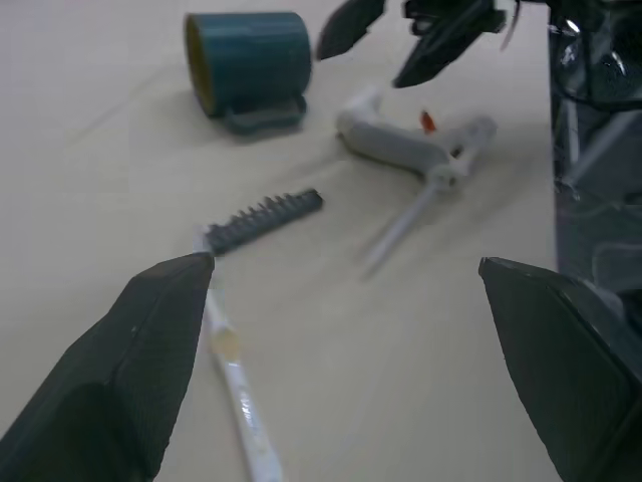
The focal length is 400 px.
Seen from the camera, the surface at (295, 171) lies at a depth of 13in.
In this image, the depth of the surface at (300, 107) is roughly 15in.
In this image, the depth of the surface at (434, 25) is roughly 10in.
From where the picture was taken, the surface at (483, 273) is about 4in away.
